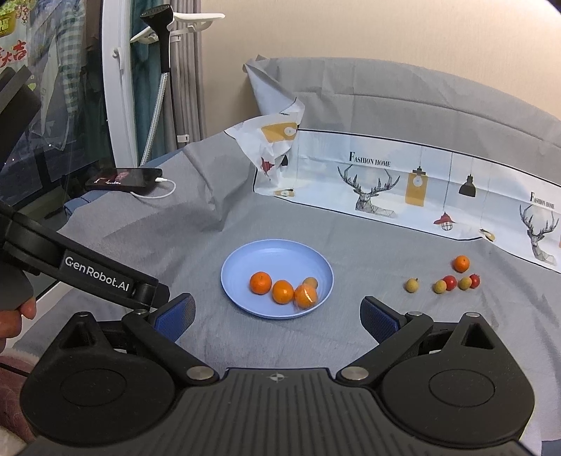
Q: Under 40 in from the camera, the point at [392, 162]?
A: Yes.
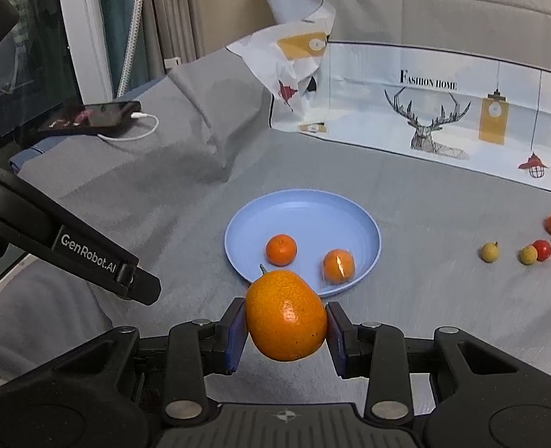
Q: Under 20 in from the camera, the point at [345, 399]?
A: Yes.
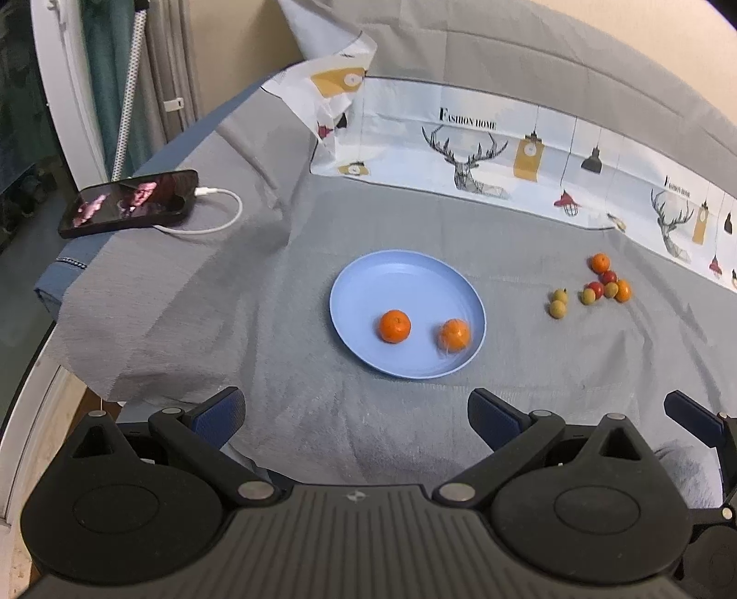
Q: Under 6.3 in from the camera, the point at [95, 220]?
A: No.
